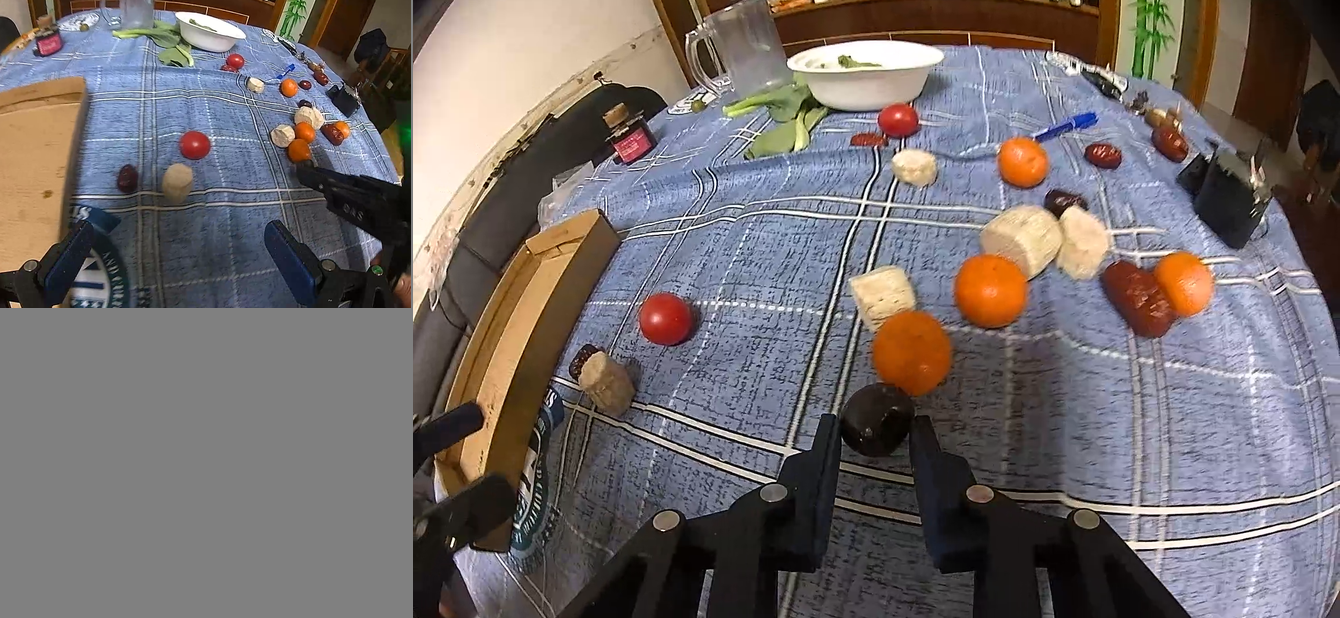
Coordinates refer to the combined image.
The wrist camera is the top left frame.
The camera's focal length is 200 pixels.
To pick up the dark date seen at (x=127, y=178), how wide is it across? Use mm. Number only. 20
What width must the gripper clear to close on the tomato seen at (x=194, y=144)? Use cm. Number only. 3.4
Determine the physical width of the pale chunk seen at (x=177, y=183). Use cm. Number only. 2.8
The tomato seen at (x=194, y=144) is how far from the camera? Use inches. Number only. 8.0
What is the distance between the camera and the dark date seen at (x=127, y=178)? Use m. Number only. 0.182
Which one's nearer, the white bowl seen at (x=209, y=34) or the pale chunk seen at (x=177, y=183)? pale chunk
